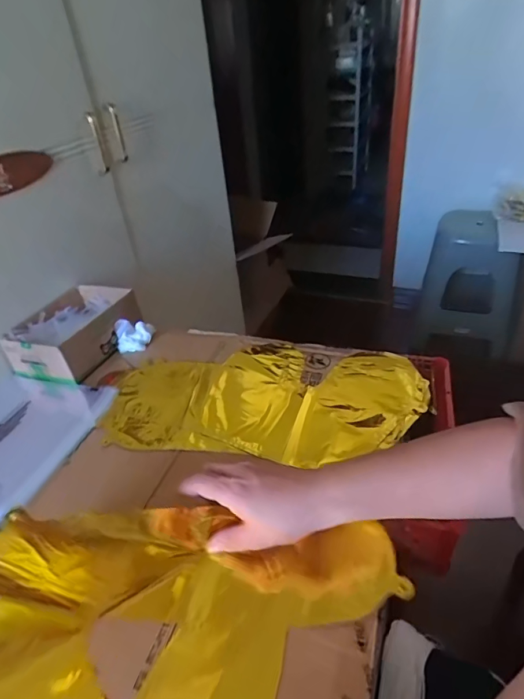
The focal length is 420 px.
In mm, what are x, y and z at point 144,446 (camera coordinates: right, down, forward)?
(-143, 118, 516)

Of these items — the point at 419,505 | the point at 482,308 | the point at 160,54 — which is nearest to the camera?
the point at 419,505

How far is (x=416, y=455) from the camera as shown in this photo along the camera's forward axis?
1.232ft

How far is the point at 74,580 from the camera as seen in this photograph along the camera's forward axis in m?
0.341

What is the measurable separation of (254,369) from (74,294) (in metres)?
0.392

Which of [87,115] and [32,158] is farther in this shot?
[87,115]

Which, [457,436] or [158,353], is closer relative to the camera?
[457,436]

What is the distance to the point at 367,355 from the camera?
2.074ft

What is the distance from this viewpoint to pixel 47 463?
2.269ft

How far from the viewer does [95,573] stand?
0.348 metres

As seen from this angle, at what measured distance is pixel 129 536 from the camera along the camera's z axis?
1.176 feet

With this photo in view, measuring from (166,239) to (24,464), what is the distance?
2.421 ft

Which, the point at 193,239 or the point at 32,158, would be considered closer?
the point at 32,158

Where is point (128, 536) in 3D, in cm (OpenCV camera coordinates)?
(-11.3, 15.8, 35.7)

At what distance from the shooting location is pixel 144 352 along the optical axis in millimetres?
689

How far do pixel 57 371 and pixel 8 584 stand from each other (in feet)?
1.203

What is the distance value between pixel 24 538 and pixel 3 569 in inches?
1.08

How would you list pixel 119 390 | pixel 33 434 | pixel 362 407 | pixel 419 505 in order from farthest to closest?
pixel 33 434, pixel 119 390, pixel 362 407, pixel 419 505

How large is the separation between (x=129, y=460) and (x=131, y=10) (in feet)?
3.977

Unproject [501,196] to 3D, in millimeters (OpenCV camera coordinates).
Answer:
(1307, -836, 2306)

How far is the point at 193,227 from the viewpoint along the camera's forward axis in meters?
1.252

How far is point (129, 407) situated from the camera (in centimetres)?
58.6

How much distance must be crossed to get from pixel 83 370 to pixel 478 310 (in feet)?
5.922
